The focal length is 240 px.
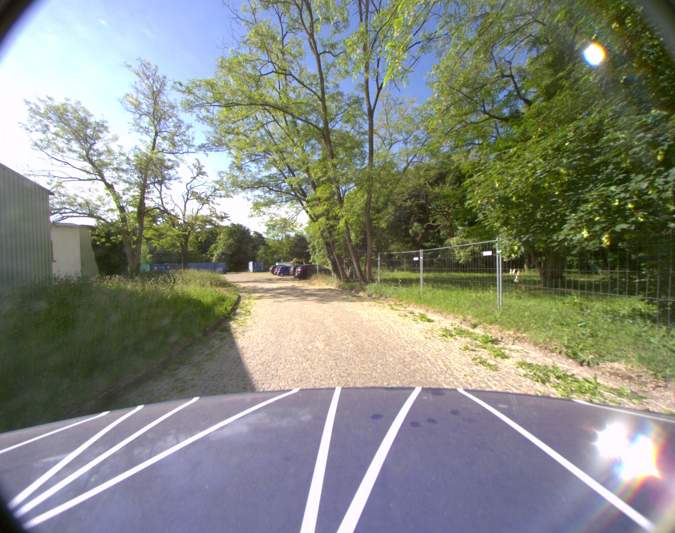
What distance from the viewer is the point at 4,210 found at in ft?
22.9

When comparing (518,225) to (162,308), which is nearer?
(518,225)

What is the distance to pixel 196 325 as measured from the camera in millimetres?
5992

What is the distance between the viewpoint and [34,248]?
8.03 meters

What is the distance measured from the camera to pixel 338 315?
7772mm

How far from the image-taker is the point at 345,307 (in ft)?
30.0

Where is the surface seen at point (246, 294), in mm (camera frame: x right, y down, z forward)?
(-6059, 1633, 15505)

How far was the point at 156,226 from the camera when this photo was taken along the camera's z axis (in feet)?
64.1

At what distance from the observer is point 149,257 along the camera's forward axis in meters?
52.1

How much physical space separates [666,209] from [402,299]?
6747mm

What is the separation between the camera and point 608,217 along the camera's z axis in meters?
3.11

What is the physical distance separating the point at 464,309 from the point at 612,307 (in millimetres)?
4122

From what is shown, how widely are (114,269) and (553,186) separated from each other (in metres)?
28.0

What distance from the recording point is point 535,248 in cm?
402

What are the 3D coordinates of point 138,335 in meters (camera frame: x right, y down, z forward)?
(-3.55, 1.18, 4.21)

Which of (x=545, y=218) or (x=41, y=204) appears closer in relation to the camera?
(x=545, y=218)

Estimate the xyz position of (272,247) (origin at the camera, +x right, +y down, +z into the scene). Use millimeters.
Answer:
(-19322, -6198, 69206)

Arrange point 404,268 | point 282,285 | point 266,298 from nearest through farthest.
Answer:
point 266,298
point 282,285
point 404,268

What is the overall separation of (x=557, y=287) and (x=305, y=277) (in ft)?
67.7

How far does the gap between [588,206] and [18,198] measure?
14.3 m

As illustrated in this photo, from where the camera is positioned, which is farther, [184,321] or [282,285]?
[282,285]

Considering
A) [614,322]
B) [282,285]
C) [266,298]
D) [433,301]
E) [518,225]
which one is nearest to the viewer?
[518,225]

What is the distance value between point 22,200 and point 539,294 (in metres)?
19.1
